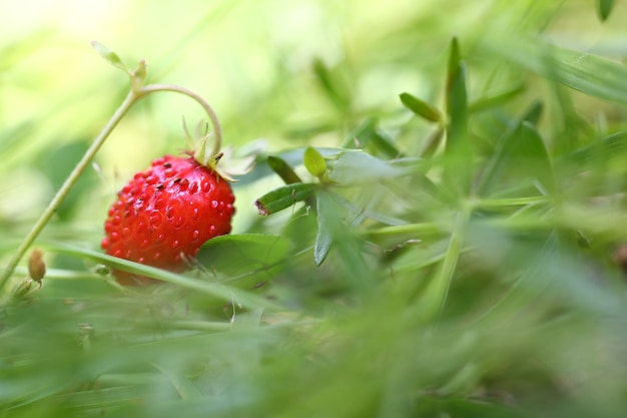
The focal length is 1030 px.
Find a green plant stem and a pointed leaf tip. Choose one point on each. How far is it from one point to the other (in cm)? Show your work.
Green plant stem: pixel (446, 268), depth ≈ 10.9 cm
Pointed leaf tip: pixel (110, 56), depth ≈ 11.7 cm
Offset in the image plane ≈ 4.4 cm
Depth offset = 11.7 - 10.9 = 0.8 cm
Distance = √(offset in the image plane² + depth offset²) = √(4.4² + 0.8²) = 4.5 cm
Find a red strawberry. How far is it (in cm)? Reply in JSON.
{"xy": [167, 216], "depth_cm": 11.7}
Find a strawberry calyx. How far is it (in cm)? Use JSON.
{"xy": [217, 154], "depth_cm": 12.0}
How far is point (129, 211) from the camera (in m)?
0.120
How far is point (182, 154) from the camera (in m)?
0.127
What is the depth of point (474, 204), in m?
0.118
